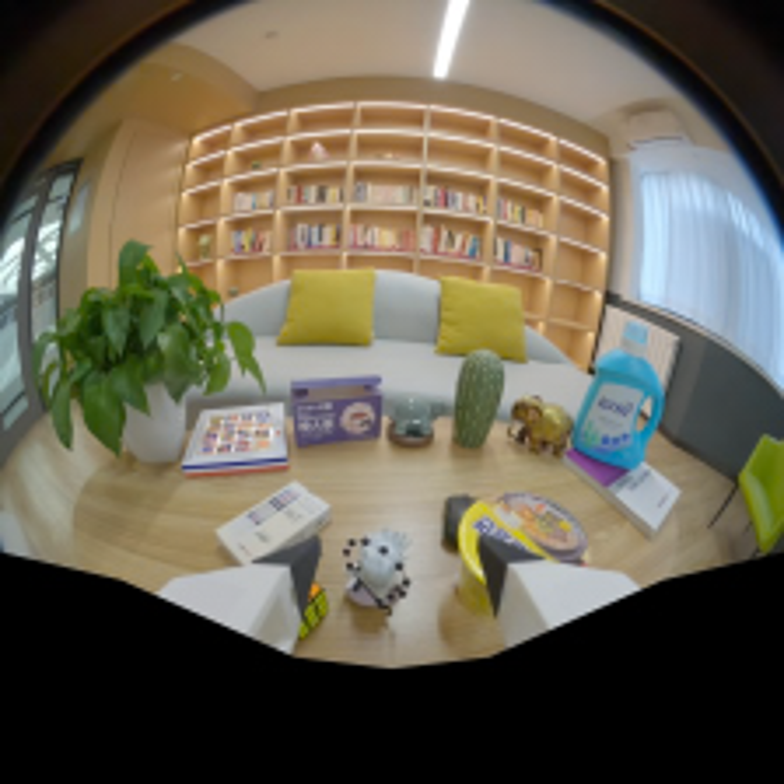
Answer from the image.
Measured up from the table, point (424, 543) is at 0.0 centimeters.
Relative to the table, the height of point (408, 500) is 0.0 centimeters.
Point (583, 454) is 2.0 centimeters above the table.
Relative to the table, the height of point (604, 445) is 5.9 centimeters.
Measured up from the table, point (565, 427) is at 7.3 centimeters.
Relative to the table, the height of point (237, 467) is 1.7 centimeters.
